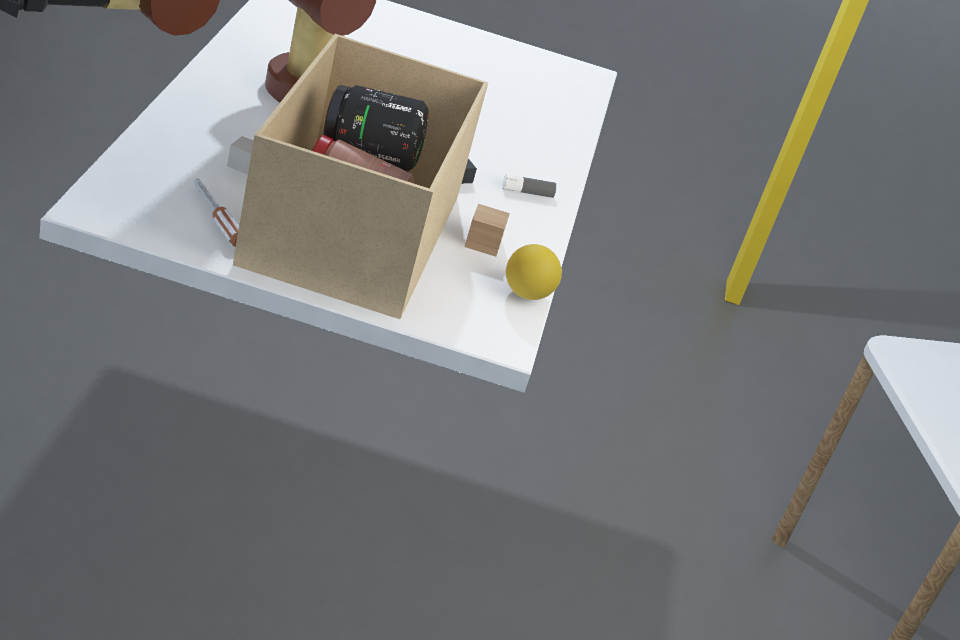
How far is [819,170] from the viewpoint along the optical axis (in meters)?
3.869

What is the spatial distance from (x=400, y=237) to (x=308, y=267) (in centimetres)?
11.9

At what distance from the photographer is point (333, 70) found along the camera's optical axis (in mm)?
1765

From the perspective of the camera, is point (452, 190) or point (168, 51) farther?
point (168, 51)

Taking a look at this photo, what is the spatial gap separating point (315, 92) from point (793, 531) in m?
1.352

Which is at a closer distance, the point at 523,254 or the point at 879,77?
the point at 523,254

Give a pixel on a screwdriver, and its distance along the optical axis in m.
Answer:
[220, 214], 1.634 m

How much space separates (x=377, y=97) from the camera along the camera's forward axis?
1.640m

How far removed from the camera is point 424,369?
8.930 ft

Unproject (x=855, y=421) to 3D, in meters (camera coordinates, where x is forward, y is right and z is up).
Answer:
(2.931, 0.782, -0.211)

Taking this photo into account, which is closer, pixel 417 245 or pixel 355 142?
pixel 417 245

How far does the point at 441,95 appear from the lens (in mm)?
1753

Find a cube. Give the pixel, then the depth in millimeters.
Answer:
(240, 154), 1744 millimeters

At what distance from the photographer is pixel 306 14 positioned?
1.868 m

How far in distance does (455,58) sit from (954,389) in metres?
0.950

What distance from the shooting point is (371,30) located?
85.89 inches

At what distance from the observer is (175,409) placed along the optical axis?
245.9 centimetres

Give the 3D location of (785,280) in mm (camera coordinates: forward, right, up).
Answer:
(3336, 724, 94)

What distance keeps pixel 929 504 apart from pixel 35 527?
5.500 feet
